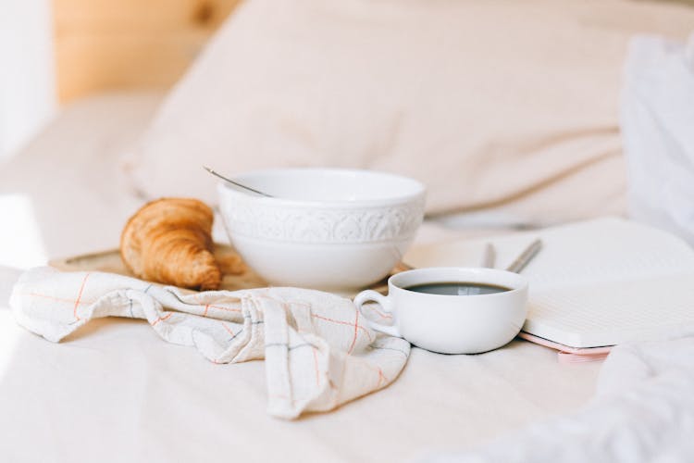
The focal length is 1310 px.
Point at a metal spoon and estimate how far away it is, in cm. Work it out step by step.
Location: (236, 182)
Edge pixels: (203, 168), (271, 197)
Span in pixels = sqrt((271 - 203)**2 + (197 - 168)**2) = 74 px
True span ~ 5.9 cm
Depth = focal length * true span / span in pixels = 1310 * 5.9 / 74 = 104.4 cm
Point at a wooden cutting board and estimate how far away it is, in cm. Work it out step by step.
Location: (220, 252)
Edge pixels: (51, 260), (403, 269)
Span in pixels = sqrt((403 - 51)**2 + (269 - 260)**2) = 352 px
True span ~ 30.6 cm
Depth = focal length * true span / span in pixels = 1310 * 30.6 / 352 = 113.9 cm
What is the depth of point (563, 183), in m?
1.367
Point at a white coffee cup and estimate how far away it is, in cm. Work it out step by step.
Location: (452, 309)
Edge pixels: (356, 306), (526, 311)
Span in pixels = sqrt((526 - 356)**2 + (311 - 306)**2) = 170 px
True span ~ 12.3 cm
Depth = focal length * true span / span in pixels = 1310 * 12.3 / 170 = 94.8 cm
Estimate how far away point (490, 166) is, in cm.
138.1
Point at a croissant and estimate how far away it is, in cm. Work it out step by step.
Location: (171, 244)
Edge pixels: (130, 219), (220, 272)
Span in pixels = sqrt((220 - 130)**2 + (272 - 219)**2) = 104 px
True span ~ 8.7 cm
Depth = focal length * true span / span in pixels = 1310 * 8.7 / 104 = 109.6 cm
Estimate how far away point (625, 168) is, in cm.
134.0
